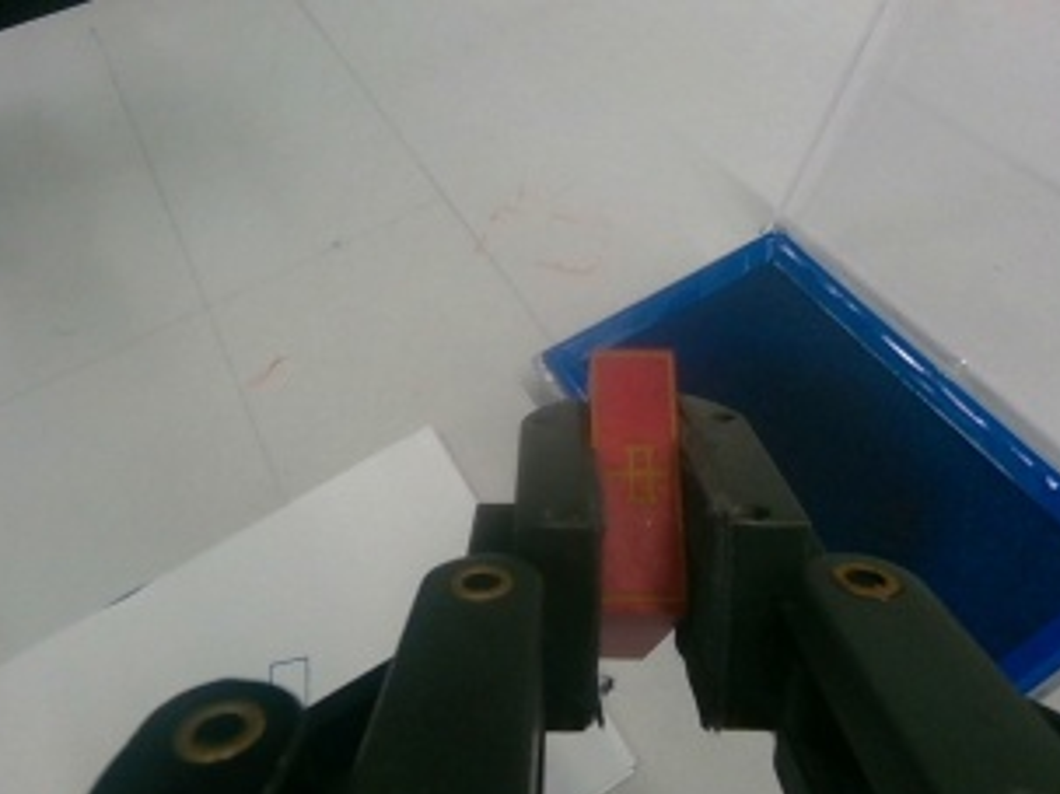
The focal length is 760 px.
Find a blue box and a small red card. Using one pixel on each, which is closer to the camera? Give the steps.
Blue box: pixel (886, 473), depth ≈ 18.2 cm
Small red card: pixel (634, 473), depth ≈ 9.4 cm
Compare the depths: 9.4 < 18.2
Answer: small red card
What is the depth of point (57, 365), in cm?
25.4
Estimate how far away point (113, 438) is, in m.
0.234
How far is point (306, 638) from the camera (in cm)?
19.1
